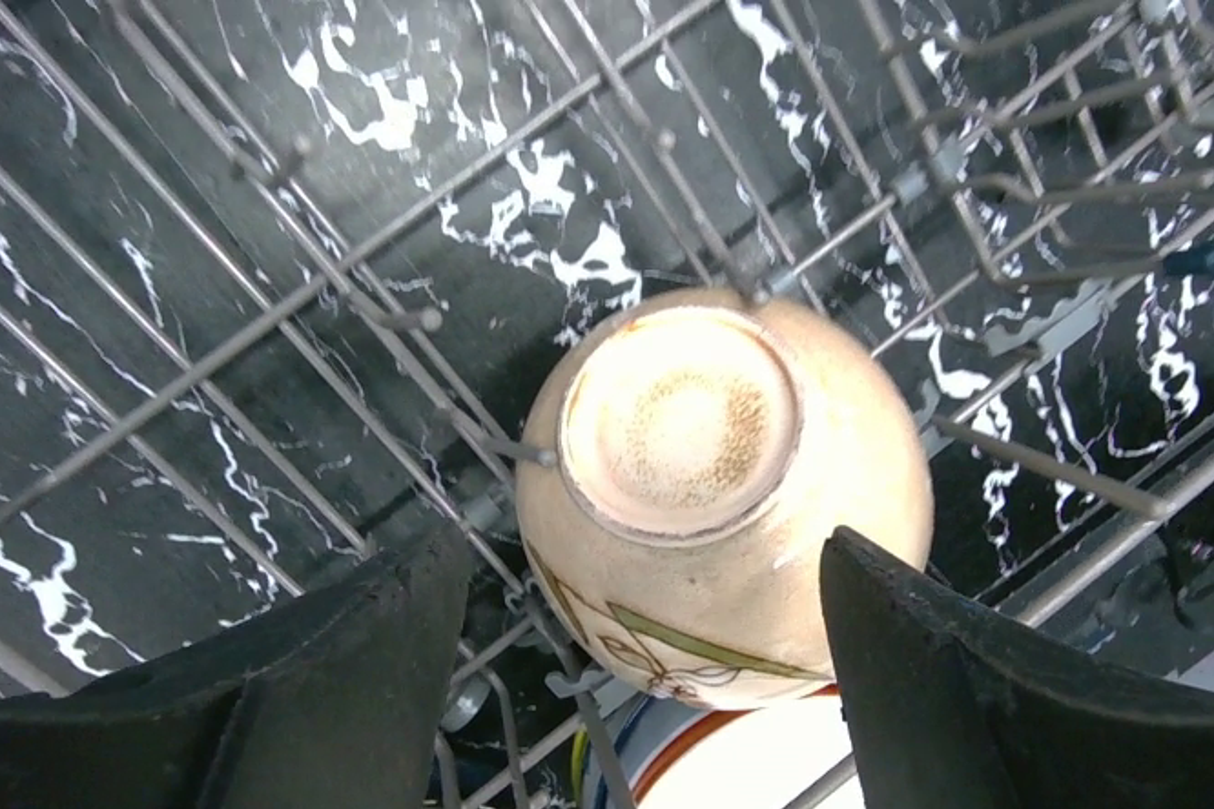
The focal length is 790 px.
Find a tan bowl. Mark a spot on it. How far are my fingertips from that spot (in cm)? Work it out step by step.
Where the fingertips would meet: at (640, 538), depth ≈ 14.9 cm
Tan bowl: at (722, 423), depth ≈ 17.9 cm
Forward = object depth − fingertip depth = 17.9 − 14.9 = 3.0 cm
Right of the fingertips ≈ 1.8 cm
Down from the fingertips ≈ -2.2 cm
Straight-line distance = √(forward² + right² + down²) = √(3.0² + 1.8² + (-2.2)²) = 4.1 cm
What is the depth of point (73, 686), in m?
0.273
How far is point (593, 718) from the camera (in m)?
0.243
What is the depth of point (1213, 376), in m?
0.402
